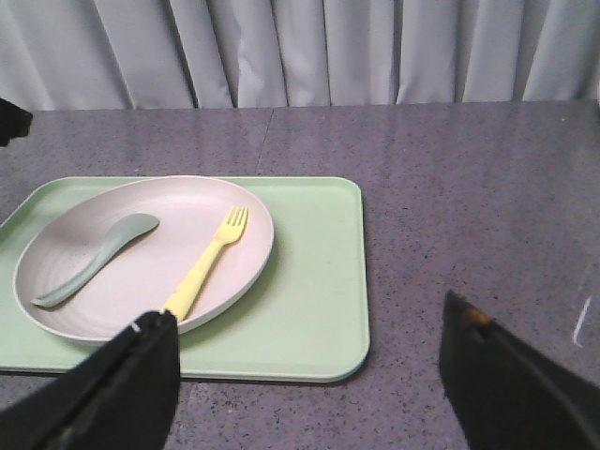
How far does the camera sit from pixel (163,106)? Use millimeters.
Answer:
~764 mm
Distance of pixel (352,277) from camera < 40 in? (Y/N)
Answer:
Y
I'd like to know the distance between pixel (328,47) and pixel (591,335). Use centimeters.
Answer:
~50.8 cm
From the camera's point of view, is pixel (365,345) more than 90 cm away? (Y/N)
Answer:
N
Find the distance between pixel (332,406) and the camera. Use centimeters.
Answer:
~31.7 cm
